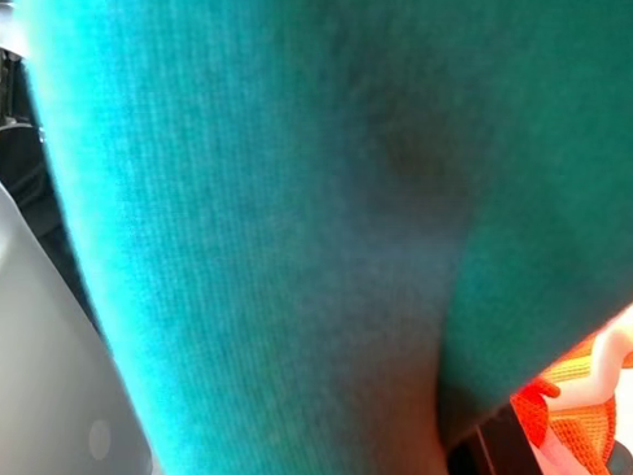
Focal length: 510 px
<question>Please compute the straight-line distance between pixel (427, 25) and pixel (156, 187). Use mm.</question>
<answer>approx 30 mm</answer>
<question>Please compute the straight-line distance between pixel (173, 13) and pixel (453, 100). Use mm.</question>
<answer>approx 28 mm</answer>
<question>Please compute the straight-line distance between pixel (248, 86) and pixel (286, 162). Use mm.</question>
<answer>approx 8 mm</answer>
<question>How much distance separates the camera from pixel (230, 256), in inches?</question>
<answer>1.9 in.</answer>
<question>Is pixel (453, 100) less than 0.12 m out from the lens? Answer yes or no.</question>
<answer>Yes</answer>
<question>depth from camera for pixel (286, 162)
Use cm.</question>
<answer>Maybe 4.8 cm.</answer>
